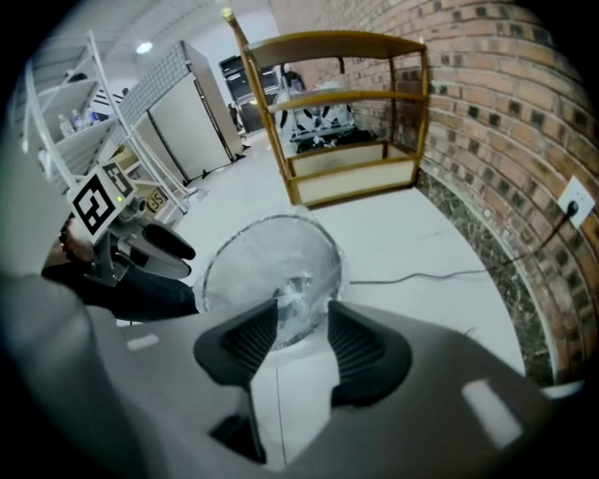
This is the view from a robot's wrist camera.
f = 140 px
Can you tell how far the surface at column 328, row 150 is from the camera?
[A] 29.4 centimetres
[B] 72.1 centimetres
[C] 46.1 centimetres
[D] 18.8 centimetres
B

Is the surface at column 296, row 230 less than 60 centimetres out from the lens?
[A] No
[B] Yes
B

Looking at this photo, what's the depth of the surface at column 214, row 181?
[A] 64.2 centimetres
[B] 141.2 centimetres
B

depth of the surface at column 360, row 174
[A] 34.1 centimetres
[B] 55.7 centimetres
B

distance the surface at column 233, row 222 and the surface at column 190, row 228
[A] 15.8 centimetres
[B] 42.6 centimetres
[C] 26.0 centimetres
B

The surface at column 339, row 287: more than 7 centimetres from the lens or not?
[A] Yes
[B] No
A

